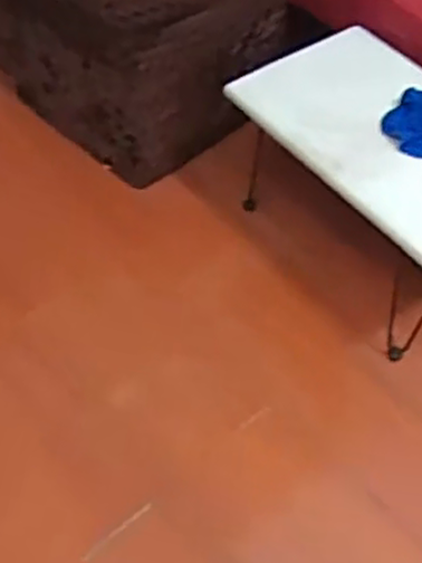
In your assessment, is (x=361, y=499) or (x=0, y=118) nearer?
(x=361, y=499)

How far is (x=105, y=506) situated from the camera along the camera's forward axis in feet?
4.138

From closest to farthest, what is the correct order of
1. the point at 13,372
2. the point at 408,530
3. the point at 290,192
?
the point at 408,530 < the point at 13,372 < the point at 290,192

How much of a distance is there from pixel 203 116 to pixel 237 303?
0.374m

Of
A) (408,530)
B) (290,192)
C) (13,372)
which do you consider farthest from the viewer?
(290,192)

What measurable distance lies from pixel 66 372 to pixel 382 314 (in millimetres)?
546

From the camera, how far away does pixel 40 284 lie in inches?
58.13

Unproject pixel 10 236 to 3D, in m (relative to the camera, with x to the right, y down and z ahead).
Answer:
(-0.379, -0.086, 1.538)

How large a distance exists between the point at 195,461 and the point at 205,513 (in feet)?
0.268

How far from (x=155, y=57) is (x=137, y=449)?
2.155ft

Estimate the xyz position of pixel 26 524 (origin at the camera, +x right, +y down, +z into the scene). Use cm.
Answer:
(-27.5, 35.9, 123.7)

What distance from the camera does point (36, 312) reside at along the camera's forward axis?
1.459m

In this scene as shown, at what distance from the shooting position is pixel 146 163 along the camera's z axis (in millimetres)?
1533

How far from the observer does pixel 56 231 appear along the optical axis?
153.6cm

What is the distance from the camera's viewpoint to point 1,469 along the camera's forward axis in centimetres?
128.4

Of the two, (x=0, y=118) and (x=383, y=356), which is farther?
(x=0, y=118)

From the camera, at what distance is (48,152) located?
1.633 meters

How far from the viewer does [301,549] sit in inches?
48.60

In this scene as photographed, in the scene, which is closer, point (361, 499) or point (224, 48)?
point (361, 499)

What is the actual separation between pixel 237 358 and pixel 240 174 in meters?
0.368

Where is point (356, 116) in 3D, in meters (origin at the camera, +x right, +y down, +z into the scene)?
(0.225, -0.255, 1.245)

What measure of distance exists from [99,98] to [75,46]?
0.345 feet

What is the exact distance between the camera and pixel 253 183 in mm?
1536
